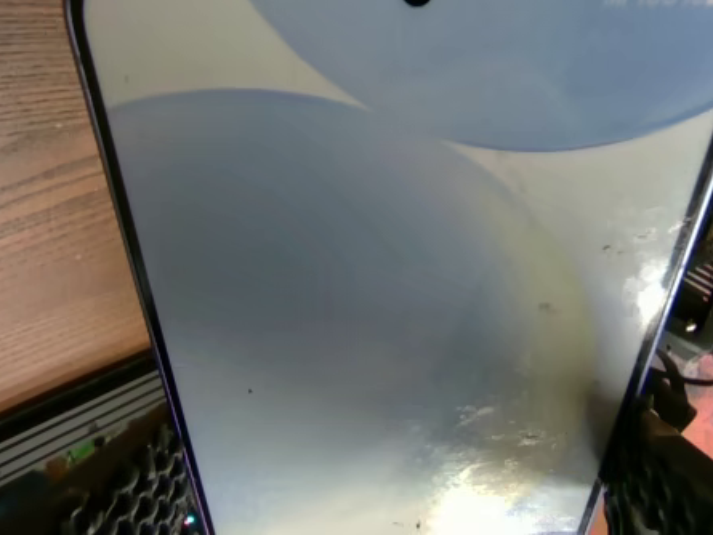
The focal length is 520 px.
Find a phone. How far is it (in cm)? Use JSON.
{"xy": [409, 245], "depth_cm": 7.2}
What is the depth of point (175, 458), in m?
0.09
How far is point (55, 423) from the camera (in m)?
0.33
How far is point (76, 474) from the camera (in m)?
0.07
